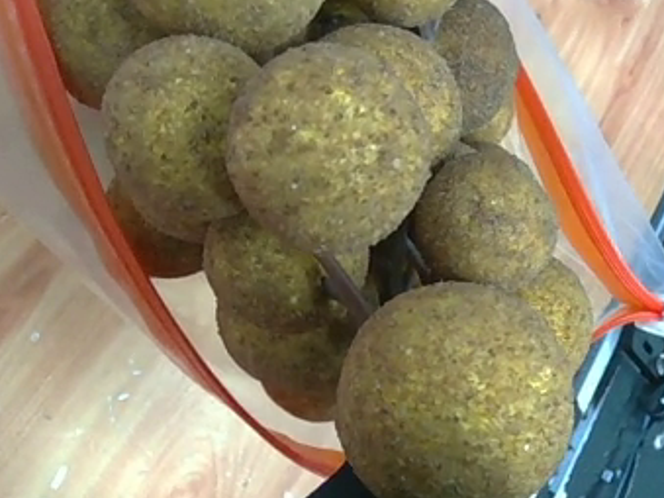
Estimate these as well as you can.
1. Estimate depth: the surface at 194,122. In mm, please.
Roughly 96 millimetres.
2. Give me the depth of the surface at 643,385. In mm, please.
Roughly 479 millimetres.
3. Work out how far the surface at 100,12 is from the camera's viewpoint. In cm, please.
Roughly 11.0 centimetres.
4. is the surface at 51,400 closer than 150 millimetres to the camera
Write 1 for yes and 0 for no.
0
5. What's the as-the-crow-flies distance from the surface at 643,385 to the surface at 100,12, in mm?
Roughly 454 millimetres.
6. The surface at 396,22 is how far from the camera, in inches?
Roughly 4.8 inches.
